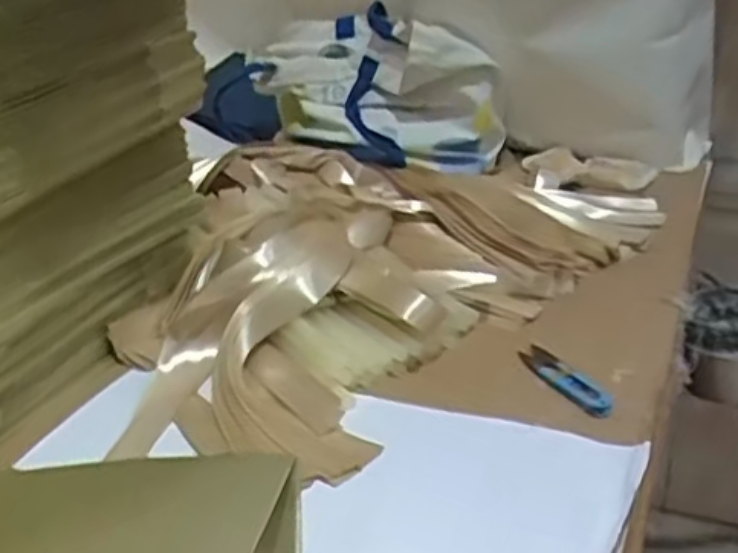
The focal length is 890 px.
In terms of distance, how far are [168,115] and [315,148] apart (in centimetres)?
33.4

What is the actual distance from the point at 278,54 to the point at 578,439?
63.8cm

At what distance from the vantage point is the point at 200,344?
711 mm

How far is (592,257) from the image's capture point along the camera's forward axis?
85.3 centimetres

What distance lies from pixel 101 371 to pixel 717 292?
54.2cm

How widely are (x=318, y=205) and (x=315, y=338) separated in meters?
0.19

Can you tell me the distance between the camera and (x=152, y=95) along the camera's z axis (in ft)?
2.30

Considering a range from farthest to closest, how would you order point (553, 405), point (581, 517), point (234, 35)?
point (234, 35), point (553, 405), point (581, 517)

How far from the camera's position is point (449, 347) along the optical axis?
0.74m

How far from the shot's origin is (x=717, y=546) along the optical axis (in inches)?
58.48

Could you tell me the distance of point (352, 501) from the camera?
58.9 centimetres

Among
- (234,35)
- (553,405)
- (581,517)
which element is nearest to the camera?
(581,517)

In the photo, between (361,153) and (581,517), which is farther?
(361,153)

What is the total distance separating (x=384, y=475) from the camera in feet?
1.98

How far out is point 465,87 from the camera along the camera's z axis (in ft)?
3.30

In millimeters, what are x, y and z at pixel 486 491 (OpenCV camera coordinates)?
(77, 142, 590)

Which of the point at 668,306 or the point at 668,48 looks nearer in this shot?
the point at 668,306

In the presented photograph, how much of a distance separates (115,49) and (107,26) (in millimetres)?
19

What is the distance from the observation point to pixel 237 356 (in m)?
0.67

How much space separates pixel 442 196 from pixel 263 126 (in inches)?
12.84

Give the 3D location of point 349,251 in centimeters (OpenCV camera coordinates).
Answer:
(-1.8, -2.2, 78.3)

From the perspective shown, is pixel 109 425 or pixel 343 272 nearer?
pixel 109 425

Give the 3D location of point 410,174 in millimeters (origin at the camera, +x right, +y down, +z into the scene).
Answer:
(44, -109, 957)
